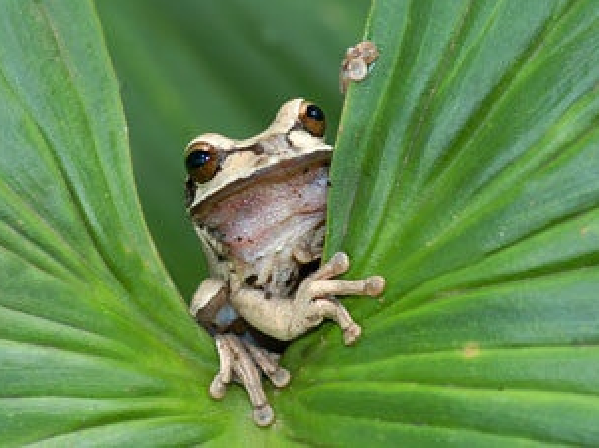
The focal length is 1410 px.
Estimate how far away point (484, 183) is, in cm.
18.4
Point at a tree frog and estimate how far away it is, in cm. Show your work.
Position in the image: (264, 246)
Opposite edges: (264, 425), (284, 104)
Size in the image = sqrt((284 - 264)**2 + (425 - 104)**2) = 322 px
Real size ~ 5.2 cm
Depth = focal length * real size / size in the image = 1410 * 5.2 / 322 = 22.8 cm
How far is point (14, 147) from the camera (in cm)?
19.7
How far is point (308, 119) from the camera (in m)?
0.229
